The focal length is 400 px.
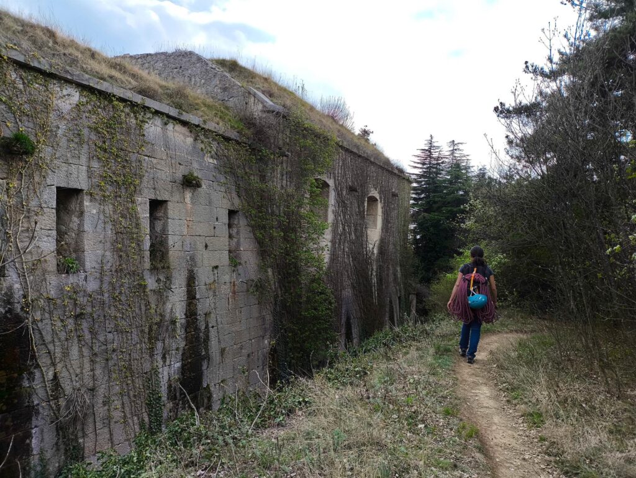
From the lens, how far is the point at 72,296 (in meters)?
4.61

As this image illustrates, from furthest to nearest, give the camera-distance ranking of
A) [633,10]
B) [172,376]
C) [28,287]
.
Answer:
[633,10]
[172,376]
[28,287]

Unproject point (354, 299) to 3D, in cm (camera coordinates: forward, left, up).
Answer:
(1149, -104, -172)

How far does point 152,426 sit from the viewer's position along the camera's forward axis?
5441mm

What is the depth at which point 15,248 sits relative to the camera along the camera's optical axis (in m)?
4.12

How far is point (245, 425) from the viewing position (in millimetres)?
4543

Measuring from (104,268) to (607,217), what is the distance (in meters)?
6.20

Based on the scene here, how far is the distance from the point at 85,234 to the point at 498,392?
5.29 metres

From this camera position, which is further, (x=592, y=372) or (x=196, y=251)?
(x=196, y=251)

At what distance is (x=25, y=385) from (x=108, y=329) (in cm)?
100

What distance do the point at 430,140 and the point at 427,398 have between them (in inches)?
1042

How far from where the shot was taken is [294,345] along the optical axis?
26.8 ft

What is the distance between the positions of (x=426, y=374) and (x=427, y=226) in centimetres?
1768

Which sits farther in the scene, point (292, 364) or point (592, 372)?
point (292, 364)

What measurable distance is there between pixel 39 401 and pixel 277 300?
4282 millimetres

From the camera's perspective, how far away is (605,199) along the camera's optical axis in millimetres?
4965

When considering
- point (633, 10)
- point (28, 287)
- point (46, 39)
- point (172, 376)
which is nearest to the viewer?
point (28, 287)

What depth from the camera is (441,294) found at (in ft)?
48.1

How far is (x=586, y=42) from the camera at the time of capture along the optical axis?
21.0 ft

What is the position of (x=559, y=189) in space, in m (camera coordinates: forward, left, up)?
(5.28, -3.18, 0.65)

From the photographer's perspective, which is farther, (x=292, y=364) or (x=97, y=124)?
(x=292, y=364)

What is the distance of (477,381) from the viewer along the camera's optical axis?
521 centimetres

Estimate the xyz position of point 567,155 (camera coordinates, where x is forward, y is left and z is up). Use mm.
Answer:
(5207, -3230, 1086)
